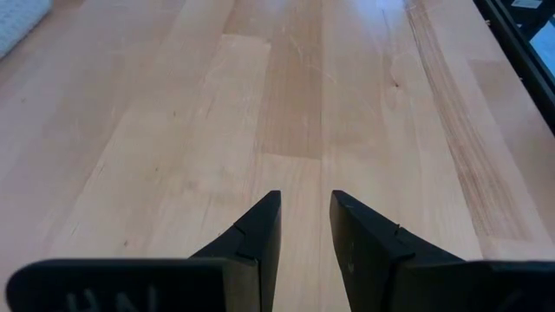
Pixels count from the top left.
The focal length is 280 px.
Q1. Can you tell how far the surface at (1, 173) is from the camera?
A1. That's 17.0 cm.

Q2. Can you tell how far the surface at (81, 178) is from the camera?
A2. That's 17.2 cm.

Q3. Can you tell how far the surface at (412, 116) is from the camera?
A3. That's 23.0 cm.

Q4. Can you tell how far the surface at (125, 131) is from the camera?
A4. That's 19.6 cm.

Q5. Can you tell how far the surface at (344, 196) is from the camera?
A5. That's 9.8 cm.

